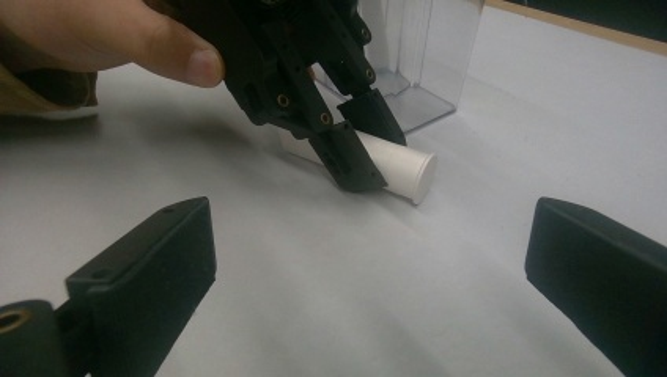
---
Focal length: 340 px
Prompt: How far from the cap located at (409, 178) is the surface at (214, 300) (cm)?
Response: 10.4

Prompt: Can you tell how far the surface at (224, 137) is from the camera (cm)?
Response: 22.2

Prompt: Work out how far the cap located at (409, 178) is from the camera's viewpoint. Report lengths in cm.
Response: 16.8

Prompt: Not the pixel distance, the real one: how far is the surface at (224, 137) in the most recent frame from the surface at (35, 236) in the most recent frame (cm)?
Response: 10.9

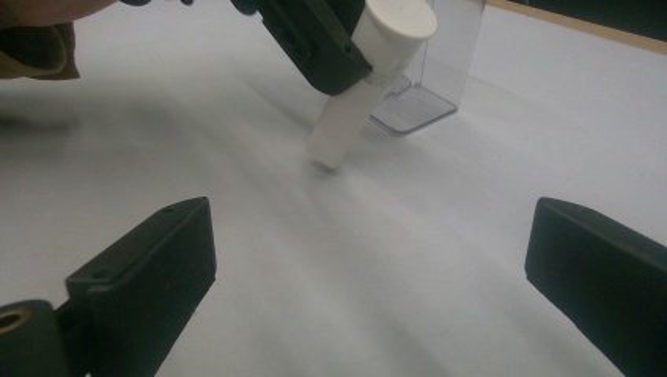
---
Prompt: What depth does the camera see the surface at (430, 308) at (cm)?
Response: 13.6

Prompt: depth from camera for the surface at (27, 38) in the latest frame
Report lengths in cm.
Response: 20.1

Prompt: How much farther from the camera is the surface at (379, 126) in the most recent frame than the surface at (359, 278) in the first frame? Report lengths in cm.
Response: 8.1

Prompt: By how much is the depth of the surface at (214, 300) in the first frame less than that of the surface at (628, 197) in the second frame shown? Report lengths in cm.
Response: 3.8

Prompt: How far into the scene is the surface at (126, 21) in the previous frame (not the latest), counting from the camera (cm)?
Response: 13.9

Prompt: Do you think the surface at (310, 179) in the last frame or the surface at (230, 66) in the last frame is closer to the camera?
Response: surface at (310, 179) in the last frame

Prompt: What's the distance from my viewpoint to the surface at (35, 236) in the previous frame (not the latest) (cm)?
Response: 16.5

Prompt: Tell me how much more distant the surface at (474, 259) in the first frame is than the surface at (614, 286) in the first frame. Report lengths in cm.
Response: 8.5

